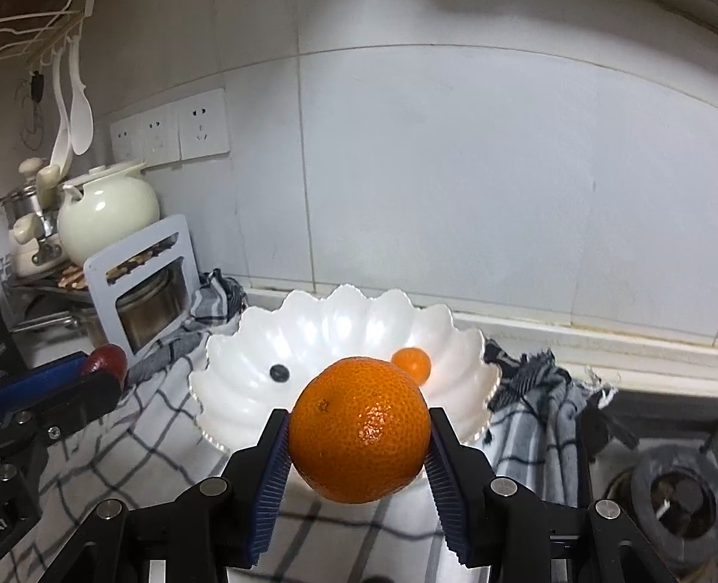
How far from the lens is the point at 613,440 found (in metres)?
0.270

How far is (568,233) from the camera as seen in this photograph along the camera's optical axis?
357 mm

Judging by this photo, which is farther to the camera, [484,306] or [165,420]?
[484,306]

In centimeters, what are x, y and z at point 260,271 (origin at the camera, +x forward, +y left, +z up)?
(50.8, 13.9, 2.9)

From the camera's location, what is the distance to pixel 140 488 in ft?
0.836

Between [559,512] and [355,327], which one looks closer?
[559,512]

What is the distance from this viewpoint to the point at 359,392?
0.320ft

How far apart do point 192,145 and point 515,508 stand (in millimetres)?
523

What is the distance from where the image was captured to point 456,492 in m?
0.074

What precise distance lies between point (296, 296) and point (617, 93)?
43.7 cm

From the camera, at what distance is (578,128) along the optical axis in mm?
303

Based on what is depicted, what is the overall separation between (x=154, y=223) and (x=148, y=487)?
0.343 metres

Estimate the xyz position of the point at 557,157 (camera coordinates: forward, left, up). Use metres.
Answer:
(0.326, -0.207, 0.144)

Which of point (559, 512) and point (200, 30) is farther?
point (200, 30)

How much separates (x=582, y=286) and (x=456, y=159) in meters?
0.209

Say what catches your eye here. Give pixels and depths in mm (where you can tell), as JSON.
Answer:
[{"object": "gas hob", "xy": [672, 503]}, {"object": "checked cloth", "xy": [162, 432], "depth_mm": 321}]

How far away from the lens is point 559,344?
1.311 ft

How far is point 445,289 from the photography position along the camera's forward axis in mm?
437
